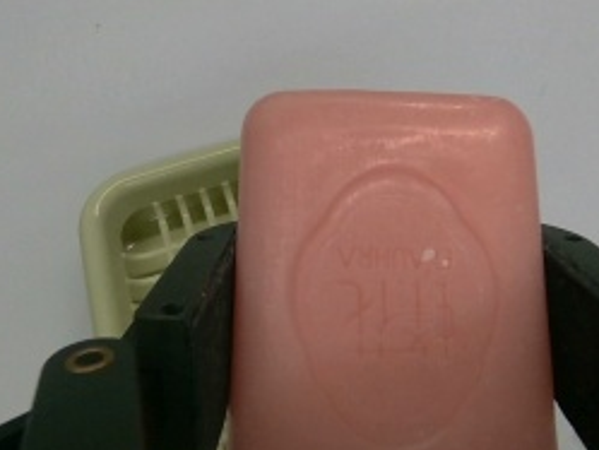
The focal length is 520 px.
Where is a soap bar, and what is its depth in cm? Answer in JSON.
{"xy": [393, 388], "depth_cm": 7.7}
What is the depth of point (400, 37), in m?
0.25
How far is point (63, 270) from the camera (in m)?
0.20
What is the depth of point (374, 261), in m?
0.08
